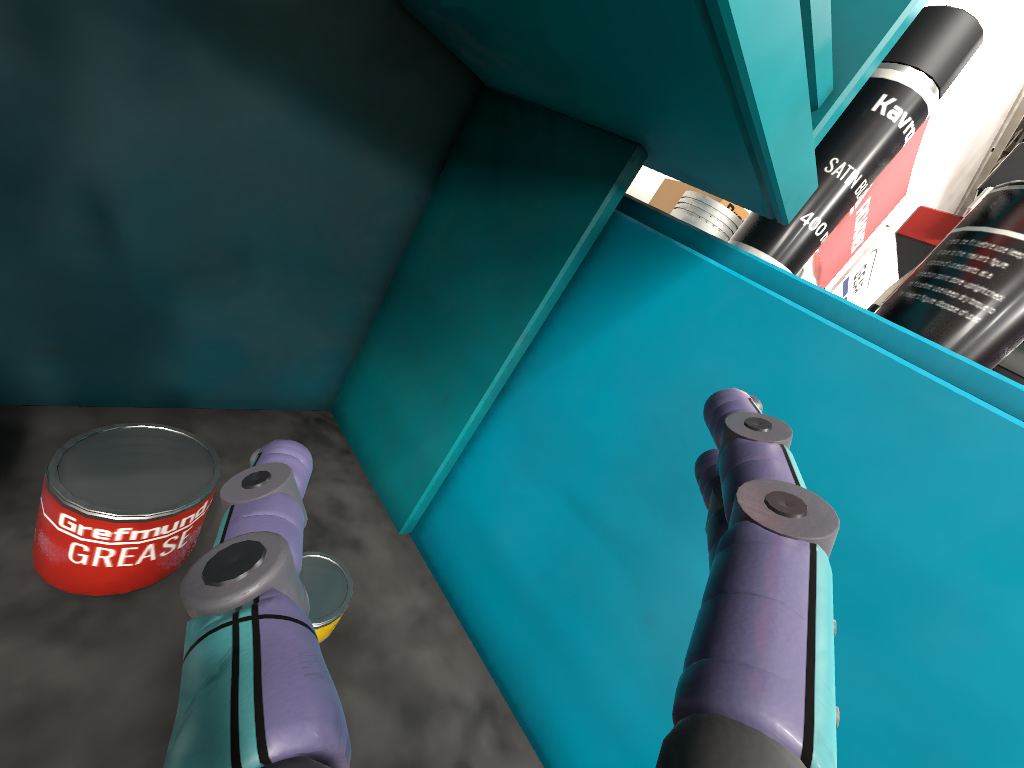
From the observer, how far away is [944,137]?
294.9 cm

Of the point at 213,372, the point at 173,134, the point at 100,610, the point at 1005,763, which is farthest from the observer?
the point at 213,372

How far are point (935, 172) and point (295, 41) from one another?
199.55 inches

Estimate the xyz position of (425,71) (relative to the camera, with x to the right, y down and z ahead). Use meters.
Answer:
(-0.090, -0.326, 0.429)

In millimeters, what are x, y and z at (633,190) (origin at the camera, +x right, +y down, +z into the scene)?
(309, -492, 1046)

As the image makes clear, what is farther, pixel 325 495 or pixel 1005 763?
pixel 325 495

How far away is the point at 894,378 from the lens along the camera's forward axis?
0.830ft

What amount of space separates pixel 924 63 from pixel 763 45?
0.252 meters

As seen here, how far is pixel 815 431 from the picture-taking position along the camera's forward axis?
0.904 feet

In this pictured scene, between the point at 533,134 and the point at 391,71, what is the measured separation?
15.4 centimetres

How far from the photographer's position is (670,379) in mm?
337

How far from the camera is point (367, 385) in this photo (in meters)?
0.573

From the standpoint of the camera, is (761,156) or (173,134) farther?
(173,134)

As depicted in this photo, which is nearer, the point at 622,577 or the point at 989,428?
the point at 989,428

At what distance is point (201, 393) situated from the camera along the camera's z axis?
0.495m

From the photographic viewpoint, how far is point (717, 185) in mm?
330

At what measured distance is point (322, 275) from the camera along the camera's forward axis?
1.627 feet

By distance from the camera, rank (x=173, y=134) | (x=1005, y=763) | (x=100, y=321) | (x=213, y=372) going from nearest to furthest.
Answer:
(x=1005, y=763) → (x=173, y=134) → (x=100, y=321) → (x=213, y=372)

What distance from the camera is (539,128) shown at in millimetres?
412

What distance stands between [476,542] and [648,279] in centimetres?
32.6

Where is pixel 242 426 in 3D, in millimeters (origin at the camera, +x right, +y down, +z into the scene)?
(-341, 54, 521)

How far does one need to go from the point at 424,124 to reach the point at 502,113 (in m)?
0.089

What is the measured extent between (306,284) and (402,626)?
15.57 inches
